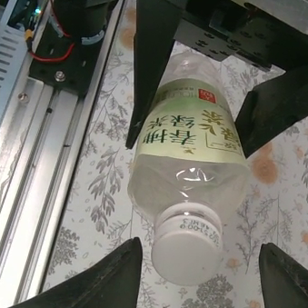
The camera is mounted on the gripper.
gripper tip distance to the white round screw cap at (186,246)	6 mm
